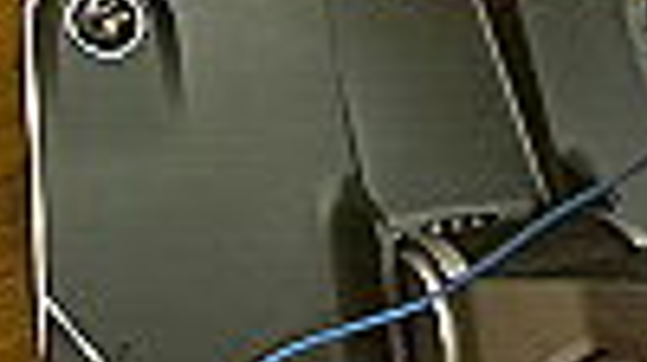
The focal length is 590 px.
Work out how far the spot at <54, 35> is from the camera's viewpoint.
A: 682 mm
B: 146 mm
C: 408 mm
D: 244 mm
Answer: C
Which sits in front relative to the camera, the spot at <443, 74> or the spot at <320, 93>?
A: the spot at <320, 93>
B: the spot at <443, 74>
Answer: A
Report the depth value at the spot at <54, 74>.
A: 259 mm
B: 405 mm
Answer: B
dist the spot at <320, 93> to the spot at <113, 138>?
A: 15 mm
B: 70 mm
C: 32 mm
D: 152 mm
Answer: D
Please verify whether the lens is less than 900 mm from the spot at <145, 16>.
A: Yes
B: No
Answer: A
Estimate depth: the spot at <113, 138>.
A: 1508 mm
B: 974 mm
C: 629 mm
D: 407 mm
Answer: D
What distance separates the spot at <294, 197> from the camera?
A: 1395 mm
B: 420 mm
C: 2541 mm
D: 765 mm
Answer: B
